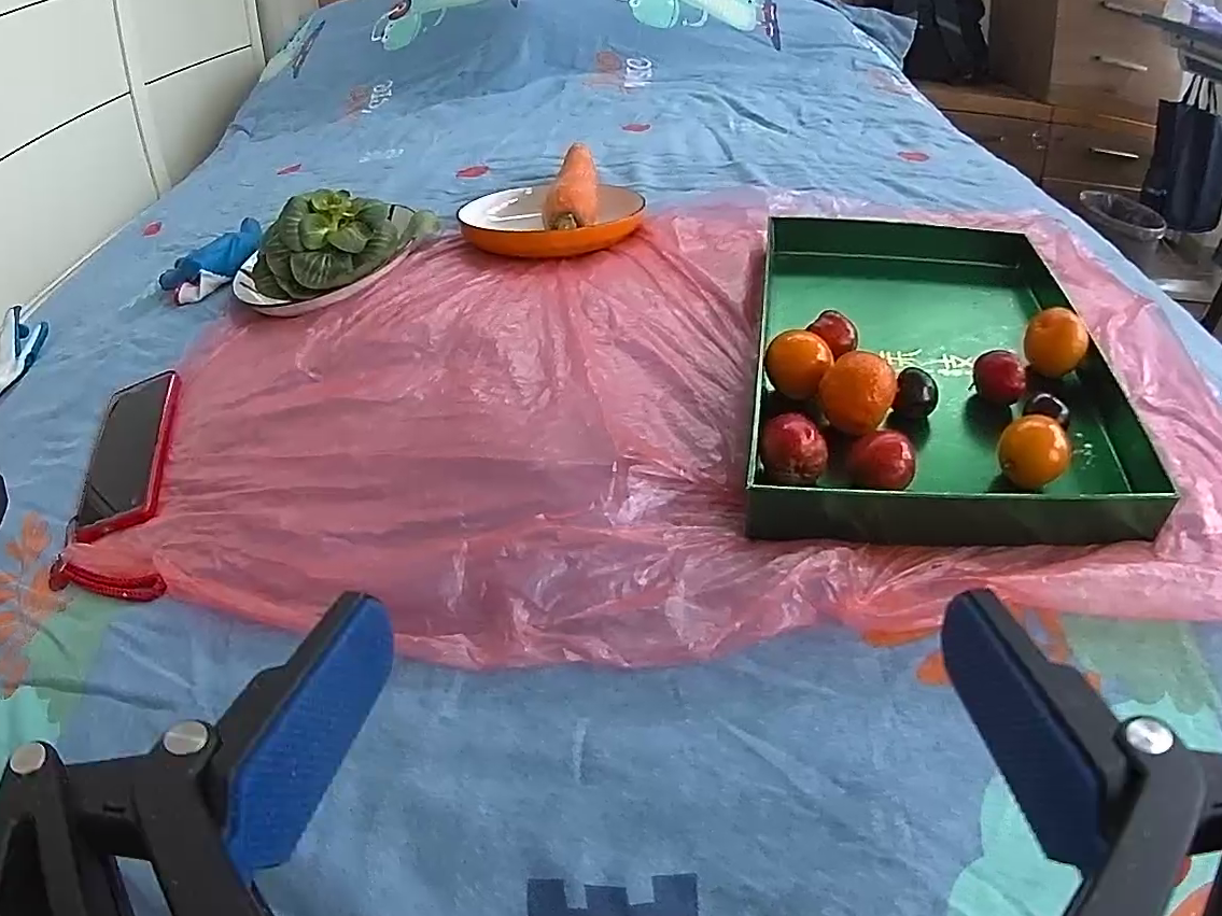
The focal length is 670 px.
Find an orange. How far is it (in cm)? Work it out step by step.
Position in the image: (856, 393)
Edge pixels: (834, 427), (881, 356)
Span in the image = √((881 − 834)² + (427 − 356)²) = 85 px
Actual span ≈ 4.4 cm
Distance = focal length × actual span / span in the image = 670 × 4.4 / 85 = 34.7 cm
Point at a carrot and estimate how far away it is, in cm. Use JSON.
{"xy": [569, 203], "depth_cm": 54.5}
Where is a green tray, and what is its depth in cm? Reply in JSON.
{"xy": [928, 296], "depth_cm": 46.1}
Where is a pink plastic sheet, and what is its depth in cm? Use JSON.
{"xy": [509, 451], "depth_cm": 34.2}
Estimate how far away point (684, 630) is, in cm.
25.0
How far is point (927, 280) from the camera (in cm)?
48.0
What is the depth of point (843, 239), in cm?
51.0
